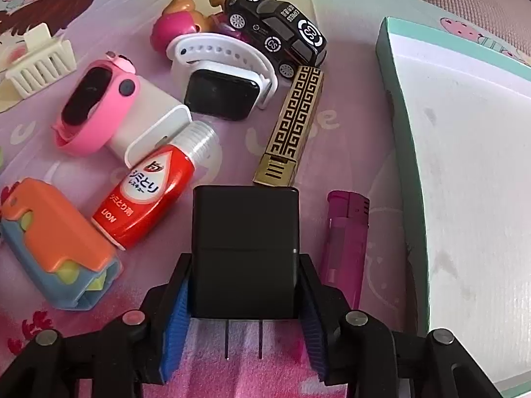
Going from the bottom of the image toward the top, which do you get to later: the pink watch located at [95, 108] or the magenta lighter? the pink watch
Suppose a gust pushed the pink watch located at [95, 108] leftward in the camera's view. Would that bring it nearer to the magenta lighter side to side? no
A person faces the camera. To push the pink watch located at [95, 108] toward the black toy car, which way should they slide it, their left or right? left
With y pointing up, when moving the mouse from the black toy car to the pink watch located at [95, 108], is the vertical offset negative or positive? negative
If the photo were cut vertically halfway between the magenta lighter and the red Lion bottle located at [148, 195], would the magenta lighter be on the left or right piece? right
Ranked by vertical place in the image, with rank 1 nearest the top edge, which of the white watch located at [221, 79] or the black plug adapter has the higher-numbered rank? the black plug adapter
